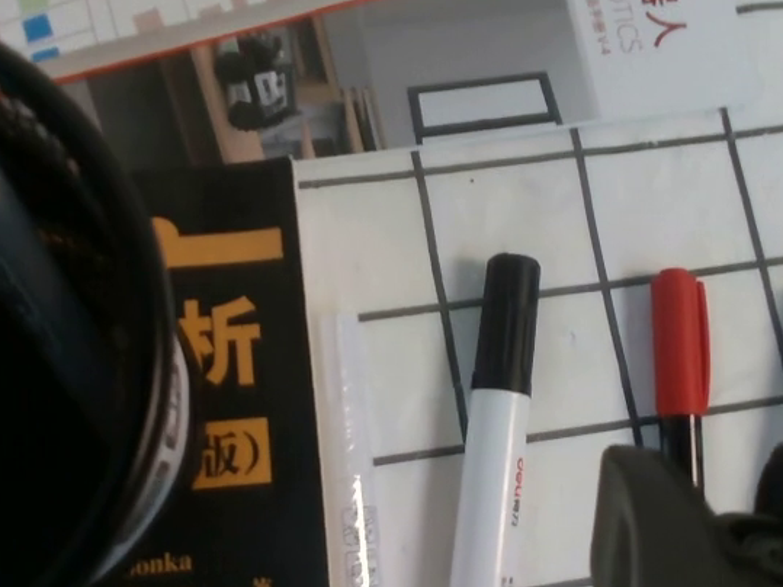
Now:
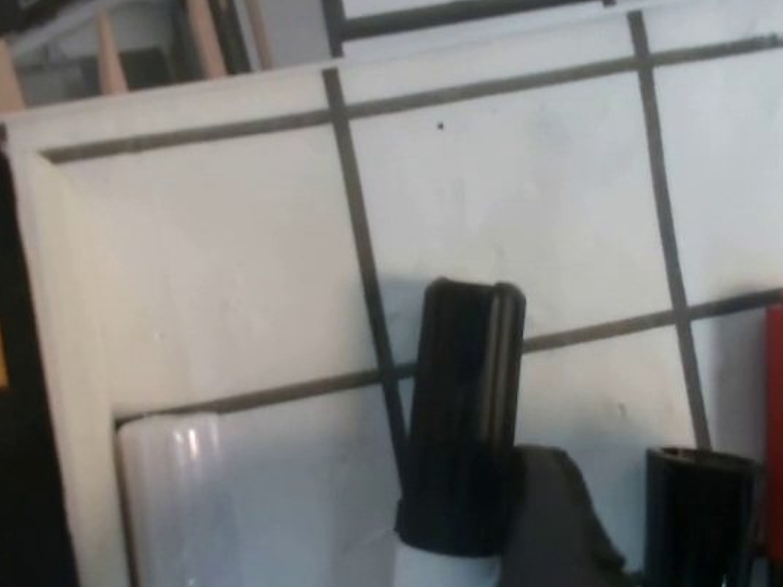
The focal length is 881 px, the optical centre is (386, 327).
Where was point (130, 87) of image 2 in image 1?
[316, 156]
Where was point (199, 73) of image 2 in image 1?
[350, 150]
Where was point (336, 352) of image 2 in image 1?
[416, 294]
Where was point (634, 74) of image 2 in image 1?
[574, 159]
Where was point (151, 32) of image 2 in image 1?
[327, 131]
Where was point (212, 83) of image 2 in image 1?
[357, 155]
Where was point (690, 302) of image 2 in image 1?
[609, 279]
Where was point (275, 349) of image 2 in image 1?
[383, 290]
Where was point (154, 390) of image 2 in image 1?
[320, 307]
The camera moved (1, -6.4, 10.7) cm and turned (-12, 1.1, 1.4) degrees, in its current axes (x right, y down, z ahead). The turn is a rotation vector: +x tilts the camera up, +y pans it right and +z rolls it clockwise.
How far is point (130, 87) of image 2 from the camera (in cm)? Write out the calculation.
Same point in image 1: (316, 156)
Lens distortion: small
Without the rotation = (316, 156) rotated by (12, -1.1, -1.4) degrees = (287, -45)
Shift in x = 287 - 130 = 157 px
Pixels from centre = 287 - 386 = -99 px
Depth = (focal length * move right - pixels from centre * move ahead) / shift = (881 * 1 - (-99) * 10.7) / 157 = (881 - (-1059.3)) / 157 = 1940.3 / 157 = 12.4 cm
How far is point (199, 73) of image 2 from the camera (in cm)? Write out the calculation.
Same point in image 1: (350, 150)
Lens distortion: small
Without the rotation = (350, 150) rotated by (12, -1.1, -1.4) degrees = (323, -53)
Shift in y = -53 - 73 = -126 px
Pixels from centre = -53 - 327 = -380 px
Depth = (focal length * move down - pixels from centre * move ahead) / shift = (881 * (-6.4) - (-380) * 10.7) / (-126) = (-5638.4 - (-4066)) / (-126) = -1572.4 / (-126) = 12.5 cm
